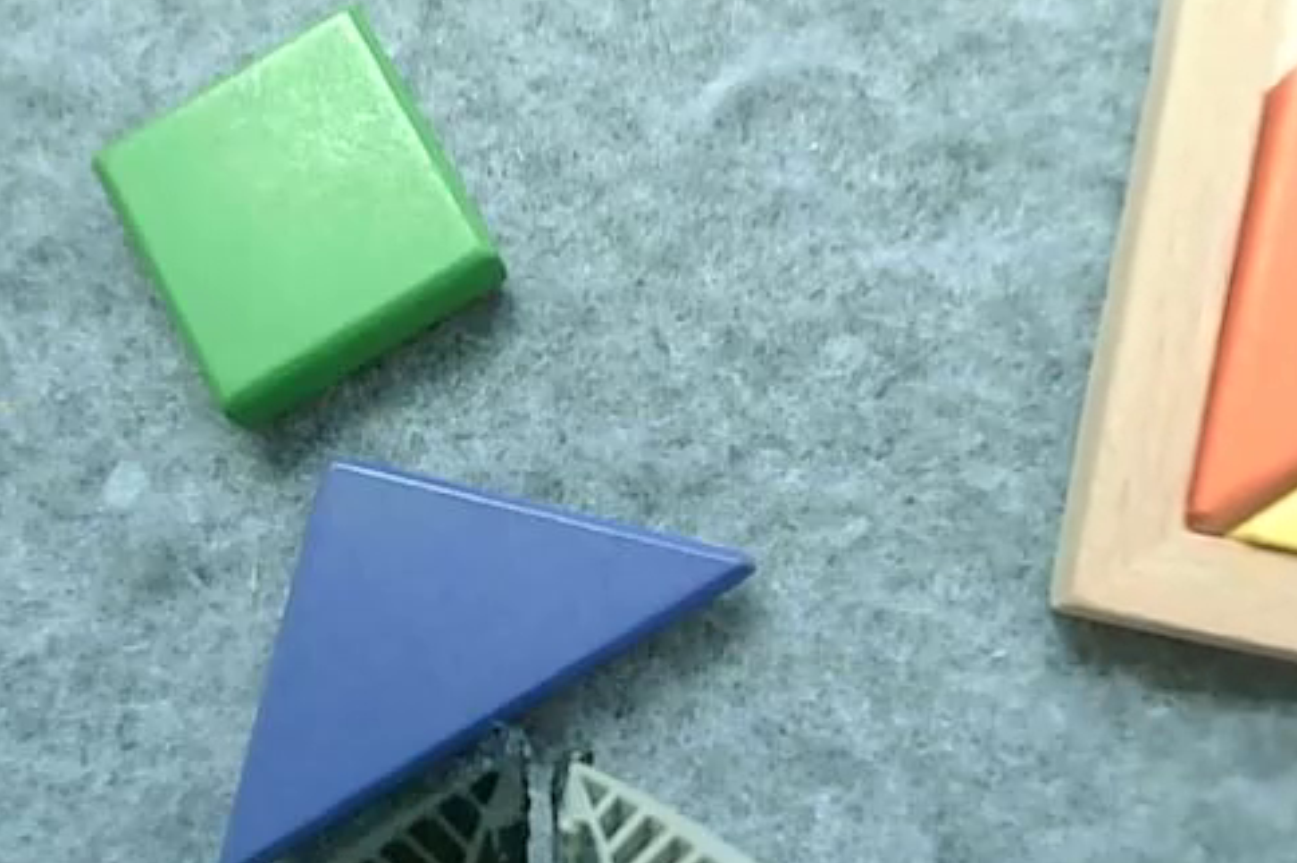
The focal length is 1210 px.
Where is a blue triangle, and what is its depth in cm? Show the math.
Position in the image: (451, 625)
Opposite edges: (335, 462), (490, 725)
Size in pixels = sqrt((490 - 335)^2 + (725 - 462)^2) = 305 px
Real size: about 3.3 cm
Distance = focal length * real size / size in pixels = 1210 * 3.3 / 305 = 13.1 cm
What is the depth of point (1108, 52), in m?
0.136
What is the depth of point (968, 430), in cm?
13.4
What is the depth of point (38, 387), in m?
0.144
